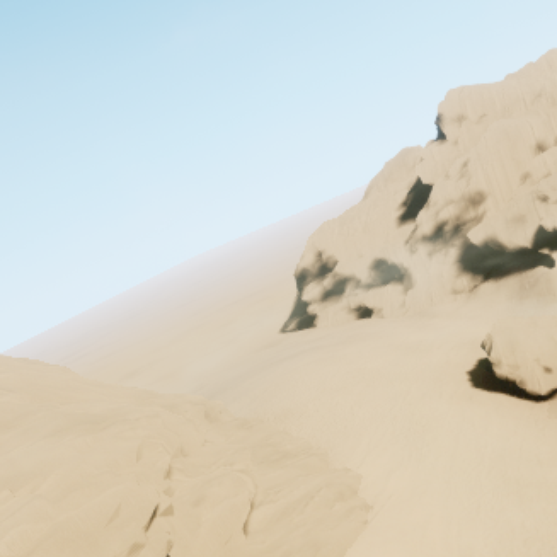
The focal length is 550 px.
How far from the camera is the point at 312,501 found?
2683 centimetres

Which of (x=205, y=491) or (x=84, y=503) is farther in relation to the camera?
(x=205, y=491)

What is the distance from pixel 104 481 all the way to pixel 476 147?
71180 mm

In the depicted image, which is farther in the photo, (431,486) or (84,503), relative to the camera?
(431,486)

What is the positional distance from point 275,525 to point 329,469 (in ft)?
30.5

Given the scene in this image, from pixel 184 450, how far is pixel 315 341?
54651 mm

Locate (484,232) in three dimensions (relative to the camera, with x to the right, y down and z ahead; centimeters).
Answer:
(2749, -605, 6915)

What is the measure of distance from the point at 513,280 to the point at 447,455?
38.5m

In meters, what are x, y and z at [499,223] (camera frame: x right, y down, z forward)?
(28.57, -6.96, 66.74)

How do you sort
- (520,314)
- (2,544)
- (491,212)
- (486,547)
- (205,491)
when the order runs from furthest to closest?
(491,212)
(520,314)
(486,547)
(205,491)
(2,544)

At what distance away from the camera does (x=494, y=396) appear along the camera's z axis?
37.6 meters

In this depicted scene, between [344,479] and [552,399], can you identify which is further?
[552,399]

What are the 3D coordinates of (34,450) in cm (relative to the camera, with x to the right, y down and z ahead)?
(-781, 581, 1937)

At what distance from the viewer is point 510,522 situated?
83.4 ft

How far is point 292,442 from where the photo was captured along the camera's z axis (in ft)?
124

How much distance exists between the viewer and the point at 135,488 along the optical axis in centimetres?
1863

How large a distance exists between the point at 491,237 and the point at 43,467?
2438 inches

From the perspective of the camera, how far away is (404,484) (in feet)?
99.4

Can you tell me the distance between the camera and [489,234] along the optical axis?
6805 centimetres

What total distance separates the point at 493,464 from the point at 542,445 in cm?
358

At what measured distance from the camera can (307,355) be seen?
63.1m

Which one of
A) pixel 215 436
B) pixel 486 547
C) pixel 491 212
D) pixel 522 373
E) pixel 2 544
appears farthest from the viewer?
pixel 491 212

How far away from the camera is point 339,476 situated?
99.9ft
